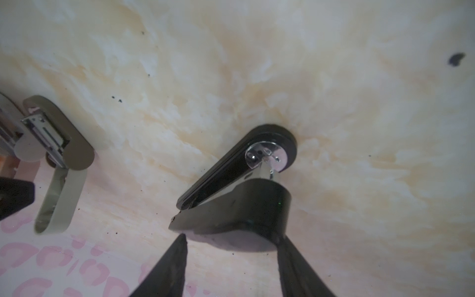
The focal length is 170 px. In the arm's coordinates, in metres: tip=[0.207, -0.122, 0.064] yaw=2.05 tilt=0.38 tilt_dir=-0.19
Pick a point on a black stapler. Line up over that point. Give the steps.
Black stapler: at (231, 213)
Where the gripper would land: (229, 244)
Error right in the picture ≈ 0.000 m
Error up in the picture ≈ 0.025 m
Picture right, in the arm's axes = (cos(yaw), sin(yaw)) = (cos(2.05), sin(2.05)) = (-0.461, 0.887)
Picture up, in the arm's axes = (-sin(yaw), cos(yaw)) = (-0.887, -0.461)
Move = error right × picture right + error up × picture up = 0.000 × (-0.461, 0.887) + 0.025 × (-0.887, -0.461) = (-0.022, -0.012) m
Target = tip + move = (0.207, -0.122) + (-0.022, -0.012) = (0.185, -0.134) m
Length of the move = √((-0.022)² + (-0.012)²) = 0.025 m
Already lined up (within 0.02 m)? 0.025 ≥ 0.02, so no
